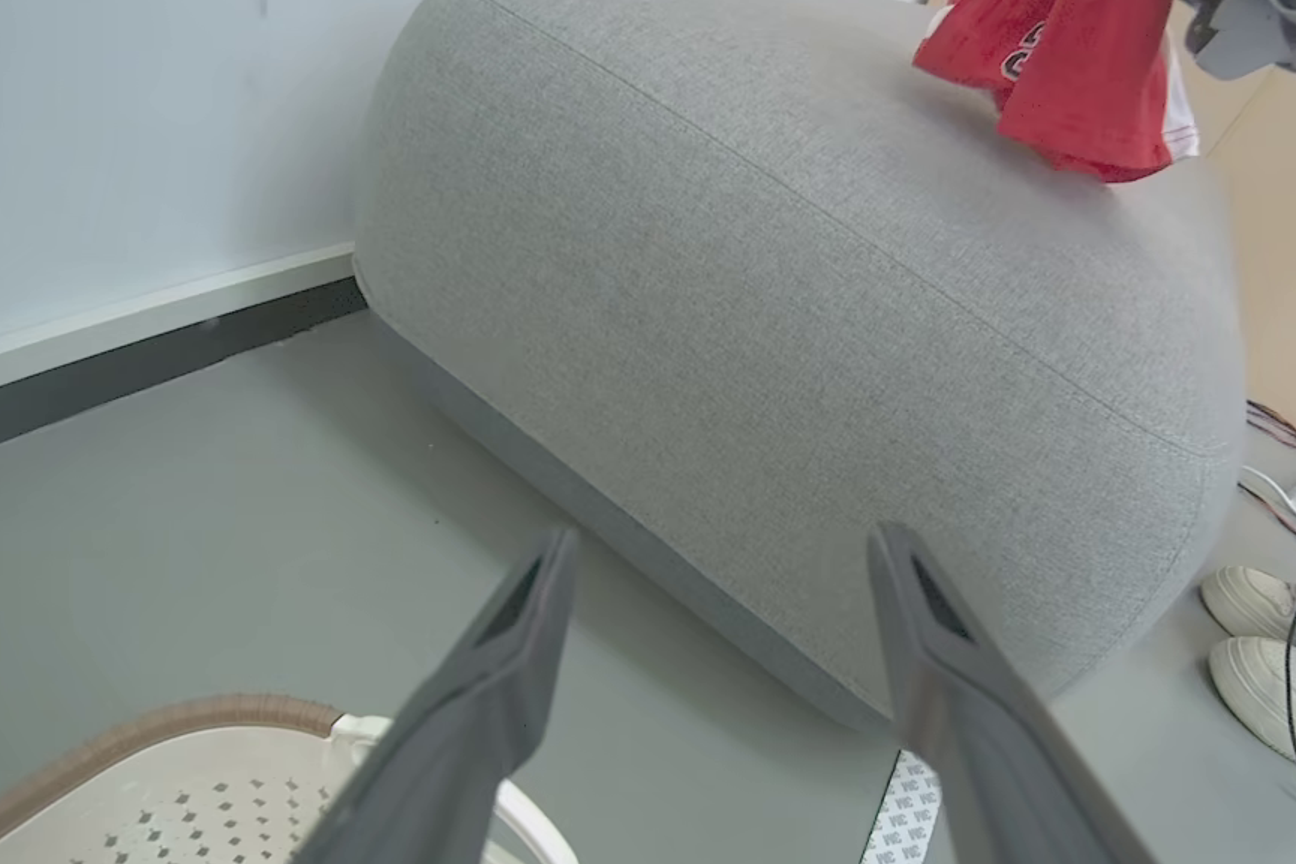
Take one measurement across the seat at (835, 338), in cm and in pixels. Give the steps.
Real span ≈ 53.8 cm
Edges: (377, 85), (1211, 546)
Apparent span = √((1211 − 377)² + (546 − 85)²) = 953 px
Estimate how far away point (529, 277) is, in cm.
42.8
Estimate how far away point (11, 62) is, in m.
0.342
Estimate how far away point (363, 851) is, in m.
0.062
